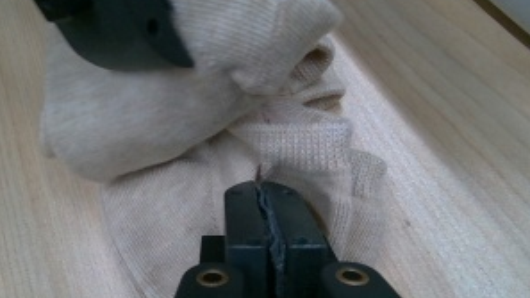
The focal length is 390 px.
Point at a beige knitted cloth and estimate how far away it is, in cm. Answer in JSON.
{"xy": [170, 134], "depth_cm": 9.5}
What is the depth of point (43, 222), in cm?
12.9
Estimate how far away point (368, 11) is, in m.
0.136
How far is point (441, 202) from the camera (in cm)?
10.9
